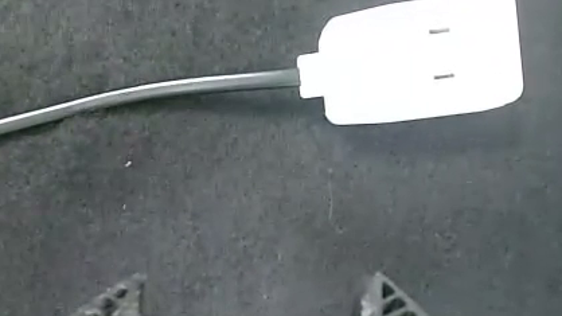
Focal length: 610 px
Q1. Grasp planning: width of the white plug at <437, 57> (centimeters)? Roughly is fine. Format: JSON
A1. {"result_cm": 3}

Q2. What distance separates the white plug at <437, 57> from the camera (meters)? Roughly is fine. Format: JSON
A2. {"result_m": 0.16}

